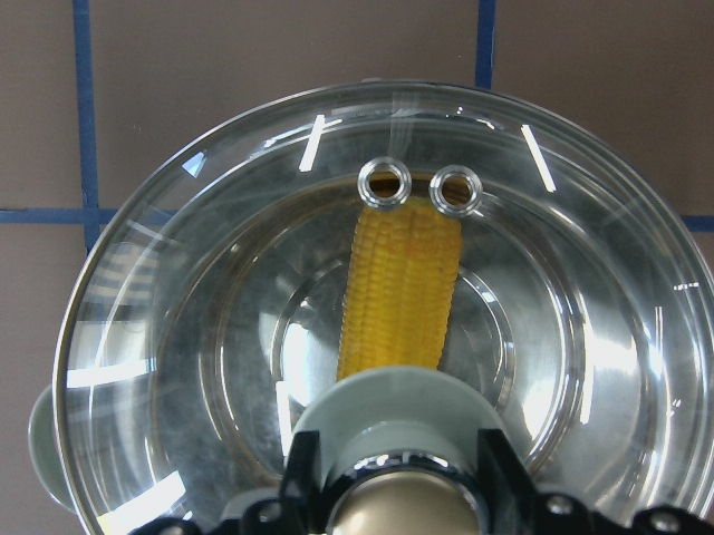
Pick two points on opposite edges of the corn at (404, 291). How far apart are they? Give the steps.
True size ≈ 4.8 cm
Endpoints: (348, 283), (451, 298)
Size in pixels = sqrt((451 - 348)^2 + (298 - 283)^2) = 104 px
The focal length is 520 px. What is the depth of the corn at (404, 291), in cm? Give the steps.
Depth = focal length * true size / size in pixels = 520 * 4.8 / 104 = 24.0 cm
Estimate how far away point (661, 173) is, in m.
0.310
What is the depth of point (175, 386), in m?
0.225
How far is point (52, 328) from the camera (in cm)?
33.4
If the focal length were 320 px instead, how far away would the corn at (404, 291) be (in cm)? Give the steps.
Depth = focal length * true size / size in pixels = 320 * 4.8 / 104 = 14.8 cm
